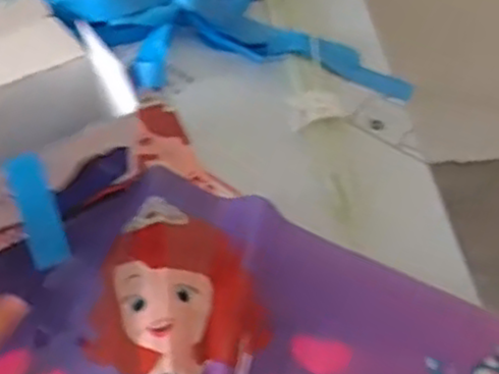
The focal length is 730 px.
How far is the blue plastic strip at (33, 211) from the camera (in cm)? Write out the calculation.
Endpoints: (19, 155), (57, 265)
Physical span ≈ 8.4 cm
Span in the image = √((57 - 19)² + (265 - 155)²) = 116 px
Distance = focal length · physical span / span in the image = 730 · 8.4 / 116 = 52.9 cm
